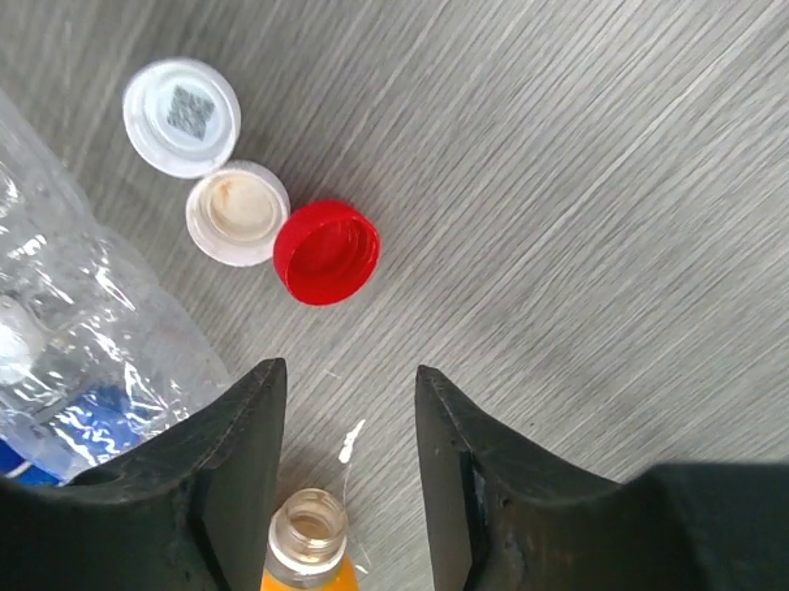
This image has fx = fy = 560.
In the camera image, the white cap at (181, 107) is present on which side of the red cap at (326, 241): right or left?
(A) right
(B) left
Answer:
B
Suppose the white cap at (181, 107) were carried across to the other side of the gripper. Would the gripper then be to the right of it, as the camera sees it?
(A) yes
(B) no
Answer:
B
